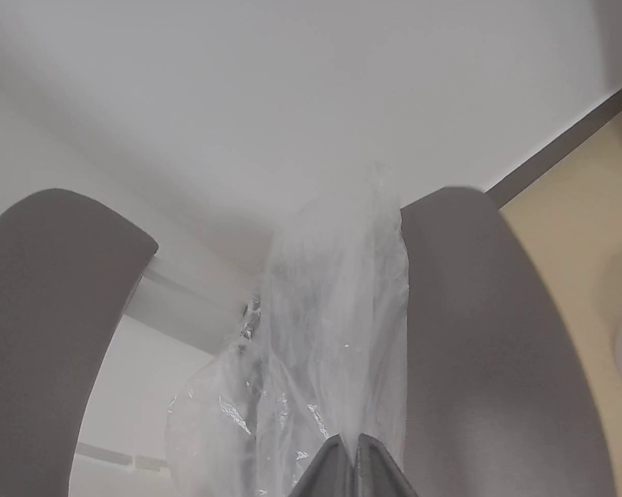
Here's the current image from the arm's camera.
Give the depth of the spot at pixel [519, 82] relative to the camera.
It's about 49.9 centimetres away.
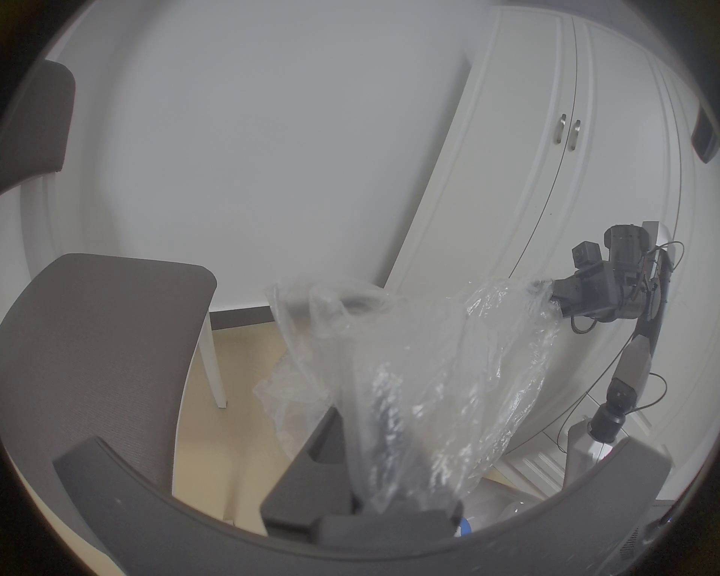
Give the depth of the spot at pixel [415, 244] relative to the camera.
It's about 71.5 centimetres away.
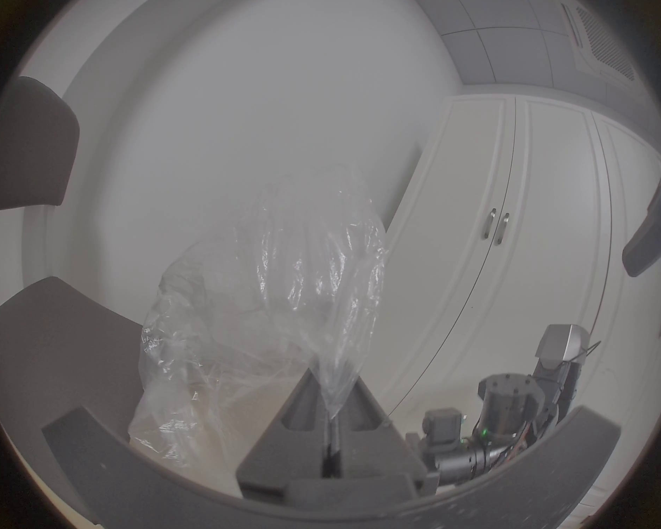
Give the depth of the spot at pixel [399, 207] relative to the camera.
It's about 73.8 centimetres away.
